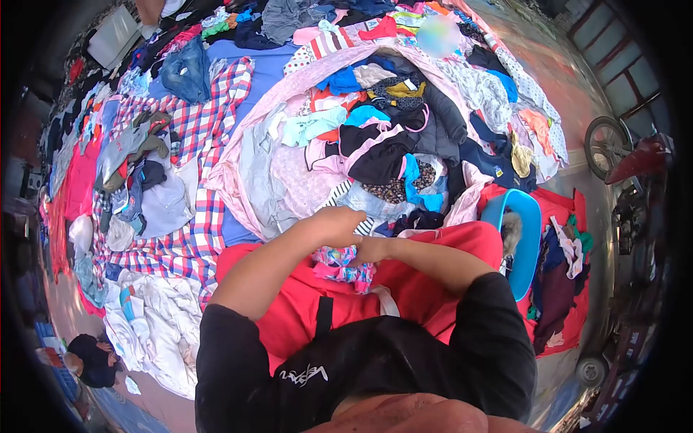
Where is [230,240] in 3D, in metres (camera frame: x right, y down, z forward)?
(-0.493, 0.155, 0.881)

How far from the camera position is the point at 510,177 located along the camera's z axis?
89.7 cm

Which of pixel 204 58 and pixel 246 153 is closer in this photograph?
pixel 246 153

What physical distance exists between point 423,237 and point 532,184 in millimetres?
871

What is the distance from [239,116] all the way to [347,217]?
0.943m

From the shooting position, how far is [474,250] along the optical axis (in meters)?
0.435

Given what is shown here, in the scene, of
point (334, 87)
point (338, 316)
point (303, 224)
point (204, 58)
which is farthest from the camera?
point (204, 58)

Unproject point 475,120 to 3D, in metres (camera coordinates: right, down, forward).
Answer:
(0.721, -0.463, 0.980)

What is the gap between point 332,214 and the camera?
42.1cm

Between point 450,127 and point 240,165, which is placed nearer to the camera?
point 450,127

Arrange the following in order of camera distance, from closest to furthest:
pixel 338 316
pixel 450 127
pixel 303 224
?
pixel 303 224 < pixel 338 316 < pixel 450 127

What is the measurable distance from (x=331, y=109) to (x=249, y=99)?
0.499m

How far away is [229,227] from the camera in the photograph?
2.890 ft

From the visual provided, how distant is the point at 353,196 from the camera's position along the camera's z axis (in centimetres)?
90.2

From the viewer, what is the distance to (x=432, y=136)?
2.833 feet

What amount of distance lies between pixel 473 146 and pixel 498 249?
63.6 centimetres

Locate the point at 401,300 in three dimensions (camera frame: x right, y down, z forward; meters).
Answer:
(0.141, 0.225, 0.479)

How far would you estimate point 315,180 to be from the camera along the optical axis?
0.928 m

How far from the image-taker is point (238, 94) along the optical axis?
0.989m

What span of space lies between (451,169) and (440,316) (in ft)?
2.127

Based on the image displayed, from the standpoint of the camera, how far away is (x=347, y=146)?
0.892m

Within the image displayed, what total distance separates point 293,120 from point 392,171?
50.8 centimetres

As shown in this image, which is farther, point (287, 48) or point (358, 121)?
point (287, 48)
